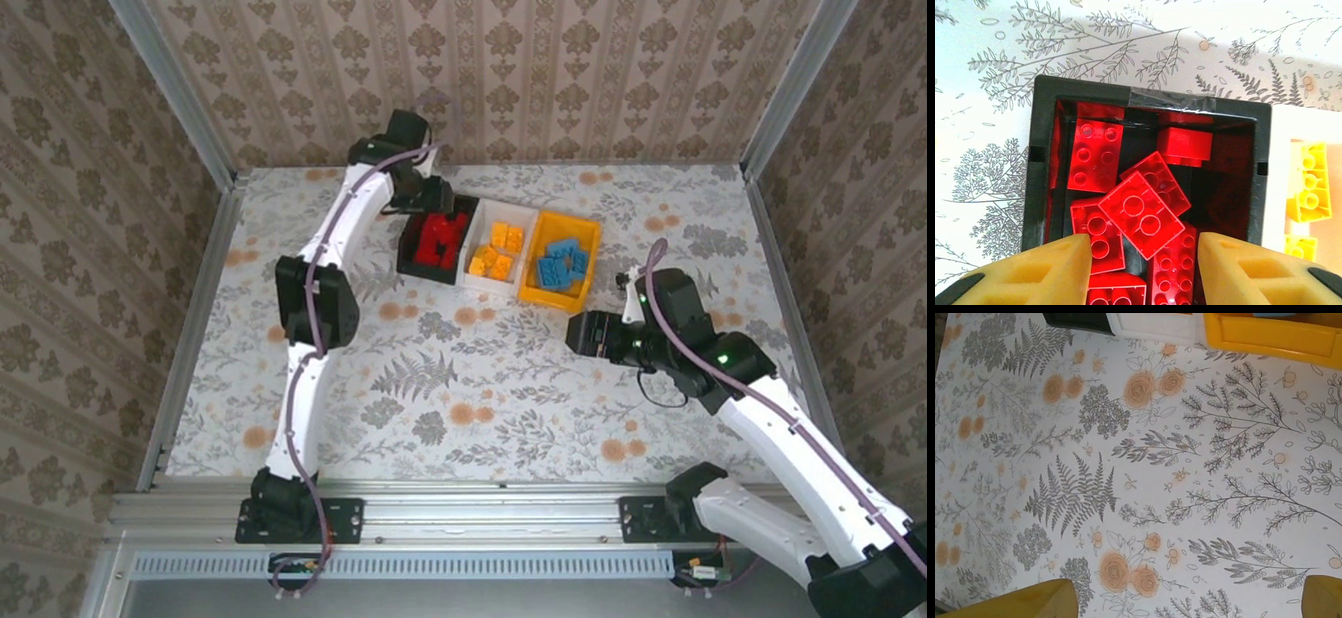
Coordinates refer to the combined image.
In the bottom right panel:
Is the pointing axis of your fingers within 4 centimetres of the orange-yellow bin @ column 1277, row 339?

no

Please estimate how far the orange-yellow bin @ column 1277, row 339 lies ahead of the gripper tips along its pointing axis. A rough figure will do.

It's 20 centimetres.

